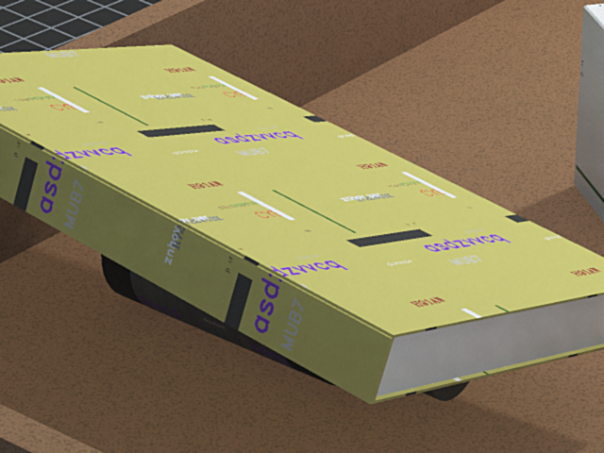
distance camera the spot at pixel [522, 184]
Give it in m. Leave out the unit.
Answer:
1.129
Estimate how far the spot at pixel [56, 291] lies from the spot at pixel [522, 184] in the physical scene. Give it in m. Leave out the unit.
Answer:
0.209
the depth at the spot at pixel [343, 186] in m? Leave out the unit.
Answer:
0.960
